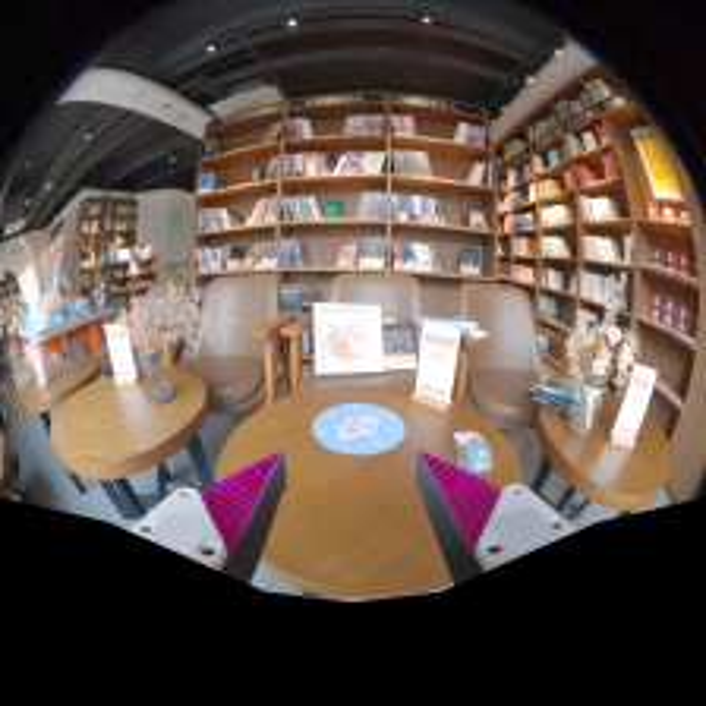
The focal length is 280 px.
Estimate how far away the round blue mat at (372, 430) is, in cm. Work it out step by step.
Actual span ≈ 19.9 cm
Edges: (313, 430), (405, 430)
Span in pixels = 405 − 313 = 92 px
Depth = focal length × actual span ÷ span in pixels = 280 × 19.9 ÷ 92 = 60.6 cm
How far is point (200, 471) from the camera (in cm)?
73.1
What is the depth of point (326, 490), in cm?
40.9
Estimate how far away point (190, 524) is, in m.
0.070
